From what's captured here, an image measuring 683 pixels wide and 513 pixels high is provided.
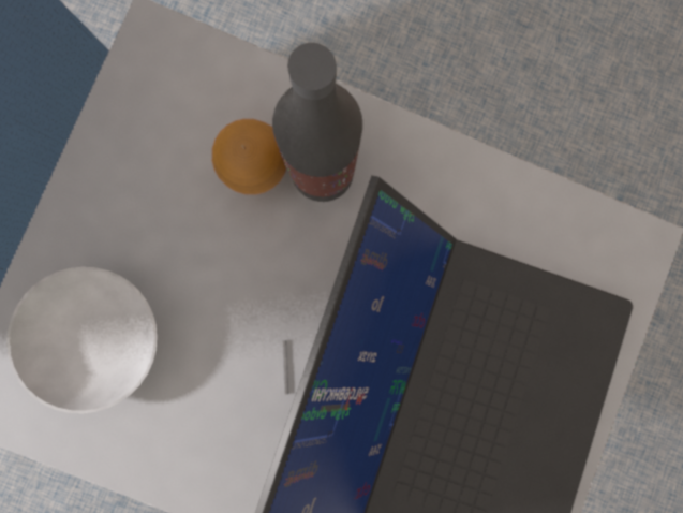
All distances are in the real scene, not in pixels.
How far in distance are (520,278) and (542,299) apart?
36 mm

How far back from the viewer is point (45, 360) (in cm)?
58.3

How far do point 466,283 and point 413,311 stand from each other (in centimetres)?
9.1

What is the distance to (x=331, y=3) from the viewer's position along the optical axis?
127.6 cm

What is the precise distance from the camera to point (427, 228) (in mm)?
522

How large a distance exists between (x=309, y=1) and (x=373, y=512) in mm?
1167

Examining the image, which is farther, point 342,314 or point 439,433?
point 439,433

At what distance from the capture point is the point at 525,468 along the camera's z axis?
1.931ft

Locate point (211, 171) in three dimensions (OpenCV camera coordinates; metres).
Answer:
(-0.154, -0.101, 0.611)

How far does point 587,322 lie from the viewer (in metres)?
0.597

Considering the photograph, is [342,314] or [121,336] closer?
[342,314]

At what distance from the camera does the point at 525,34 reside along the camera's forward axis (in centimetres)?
128.0

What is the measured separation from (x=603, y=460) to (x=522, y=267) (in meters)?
0.913

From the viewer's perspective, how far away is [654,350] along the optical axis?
4.098 ft

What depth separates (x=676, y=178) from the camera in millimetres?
1270

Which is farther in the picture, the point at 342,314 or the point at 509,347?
the point at 509,347

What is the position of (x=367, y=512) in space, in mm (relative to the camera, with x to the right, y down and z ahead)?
(30, 293, 584)

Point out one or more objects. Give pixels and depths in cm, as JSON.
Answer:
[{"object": "bowl", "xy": [82, 339], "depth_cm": 59.6}, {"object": "laptop", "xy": [443, 383], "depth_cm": 59.1}, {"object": "bottle", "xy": [317, 126], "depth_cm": 37.8}]
